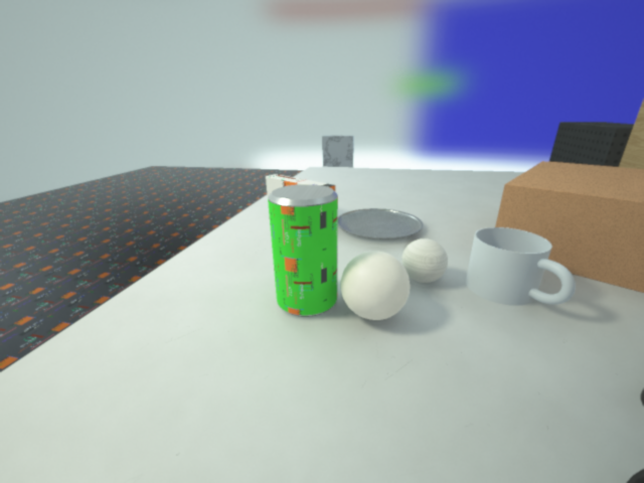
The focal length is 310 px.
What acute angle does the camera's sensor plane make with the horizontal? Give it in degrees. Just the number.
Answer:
67
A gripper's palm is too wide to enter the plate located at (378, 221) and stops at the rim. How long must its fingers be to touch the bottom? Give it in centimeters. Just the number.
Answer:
0.8
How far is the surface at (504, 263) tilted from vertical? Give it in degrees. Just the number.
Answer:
0
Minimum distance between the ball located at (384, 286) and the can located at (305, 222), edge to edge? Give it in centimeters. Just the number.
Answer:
0.6
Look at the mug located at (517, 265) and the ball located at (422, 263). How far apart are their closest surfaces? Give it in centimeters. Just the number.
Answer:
2.4
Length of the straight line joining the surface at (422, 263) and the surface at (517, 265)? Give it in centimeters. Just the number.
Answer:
9.1
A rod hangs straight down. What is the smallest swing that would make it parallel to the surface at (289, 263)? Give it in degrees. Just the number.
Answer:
0
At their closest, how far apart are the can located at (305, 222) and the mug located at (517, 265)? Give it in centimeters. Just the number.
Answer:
15.4
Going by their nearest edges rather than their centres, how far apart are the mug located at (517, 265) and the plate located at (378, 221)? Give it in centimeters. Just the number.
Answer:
11.7
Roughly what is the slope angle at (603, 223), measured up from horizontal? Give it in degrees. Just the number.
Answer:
90
